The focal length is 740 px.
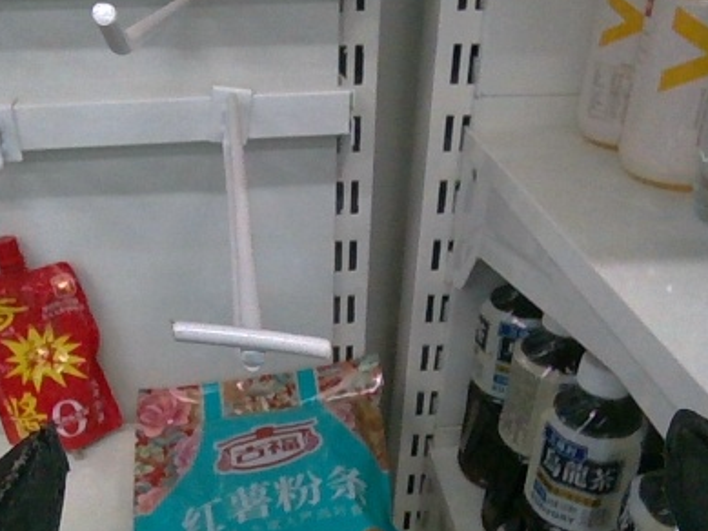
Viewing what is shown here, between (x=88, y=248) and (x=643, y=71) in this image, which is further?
(x=88, y=248)

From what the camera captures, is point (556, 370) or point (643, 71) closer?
point (643, 71)

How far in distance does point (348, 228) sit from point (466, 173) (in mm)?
99

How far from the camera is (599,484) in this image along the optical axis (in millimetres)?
433

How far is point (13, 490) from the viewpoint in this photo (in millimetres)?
79

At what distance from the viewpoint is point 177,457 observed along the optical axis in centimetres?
53.3

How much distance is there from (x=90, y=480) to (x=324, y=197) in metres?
0.279

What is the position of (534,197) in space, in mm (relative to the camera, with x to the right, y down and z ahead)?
(100, -38, 422)

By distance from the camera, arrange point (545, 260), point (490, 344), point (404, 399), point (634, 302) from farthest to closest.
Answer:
point (404, 399) → point (490, 344) → point (545, 260) → point (634, 302)

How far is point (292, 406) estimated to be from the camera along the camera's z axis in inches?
23.04

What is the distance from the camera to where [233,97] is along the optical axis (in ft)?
1.505

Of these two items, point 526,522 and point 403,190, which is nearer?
point 526,522

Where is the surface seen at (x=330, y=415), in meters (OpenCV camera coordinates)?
(-0.019, 0.114, 0.548)

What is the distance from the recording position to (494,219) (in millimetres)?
481

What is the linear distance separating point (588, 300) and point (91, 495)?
0.381m

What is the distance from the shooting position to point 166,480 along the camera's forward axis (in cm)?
51.5

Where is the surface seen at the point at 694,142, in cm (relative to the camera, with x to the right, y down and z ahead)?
(18.5, -6.7, 41.6)

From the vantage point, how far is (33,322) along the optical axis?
52.5 centimetres

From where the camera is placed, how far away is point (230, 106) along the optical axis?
0.457m

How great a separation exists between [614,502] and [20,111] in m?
0.431

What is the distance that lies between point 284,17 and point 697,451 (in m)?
0.432

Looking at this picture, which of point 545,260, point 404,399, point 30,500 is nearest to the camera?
point 30,500

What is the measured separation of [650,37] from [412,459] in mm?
418
